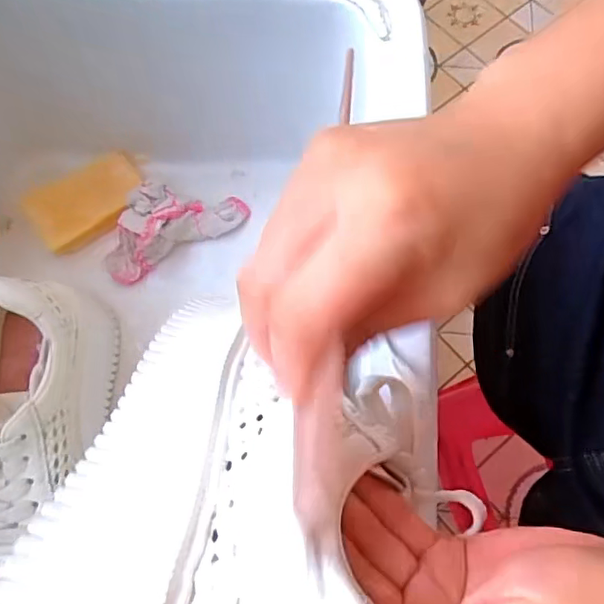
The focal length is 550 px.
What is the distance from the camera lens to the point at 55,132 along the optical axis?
463 millimetres

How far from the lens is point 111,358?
0.442 metres

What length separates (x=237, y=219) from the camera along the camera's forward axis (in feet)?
1.555

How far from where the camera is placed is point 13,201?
481mm

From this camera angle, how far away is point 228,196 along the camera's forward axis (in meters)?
0.495

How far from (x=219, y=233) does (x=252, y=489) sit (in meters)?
0.314

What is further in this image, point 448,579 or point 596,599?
point 448,579

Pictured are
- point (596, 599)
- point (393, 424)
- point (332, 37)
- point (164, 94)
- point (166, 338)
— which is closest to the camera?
point (596, 599)

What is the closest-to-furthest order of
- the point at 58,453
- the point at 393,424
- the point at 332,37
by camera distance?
the point at 393,424 < the point at 58,453 < the point at 332,37

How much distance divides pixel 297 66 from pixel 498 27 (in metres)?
1.040

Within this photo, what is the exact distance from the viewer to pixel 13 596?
6.25 inches

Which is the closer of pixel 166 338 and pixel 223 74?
pixel 166 338

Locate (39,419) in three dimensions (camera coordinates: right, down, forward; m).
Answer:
(-0.158, 0.071, 0.332)

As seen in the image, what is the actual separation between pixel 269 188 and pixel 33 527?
1.164 ft

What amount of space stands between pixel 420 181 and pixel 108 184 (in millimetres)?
378

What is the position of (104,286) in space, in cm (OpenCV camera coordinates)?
(-16.5, -1.3, 45.9)

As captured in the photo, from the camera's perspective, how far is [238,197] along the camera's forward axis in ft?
1.607

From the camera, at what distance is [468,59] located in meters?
1.200

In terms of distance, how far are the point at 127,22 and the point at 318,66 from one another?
138 millimetres

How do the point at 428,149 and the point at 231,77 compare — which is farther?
the point at 231,77

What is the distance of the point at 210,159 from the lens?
1.592 ft

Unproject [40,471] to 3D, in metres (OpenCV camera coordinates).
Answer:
(-0.159, 0.103, 0.334)

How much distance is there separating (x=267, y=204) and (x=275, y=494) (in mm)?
336
